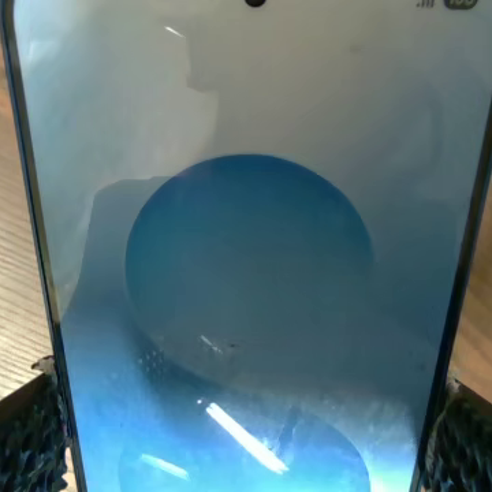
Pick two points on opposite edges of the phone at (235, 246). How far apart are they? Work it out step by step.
Actual size ≈ 7.6 cm
Edges: (37, 246), (472, 246)
Size in the image = 472 − 37 = 435 px
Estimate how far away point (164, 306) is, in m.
0.082
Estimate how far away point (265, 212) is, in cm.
7.6
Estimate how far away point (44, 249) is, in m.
0.079
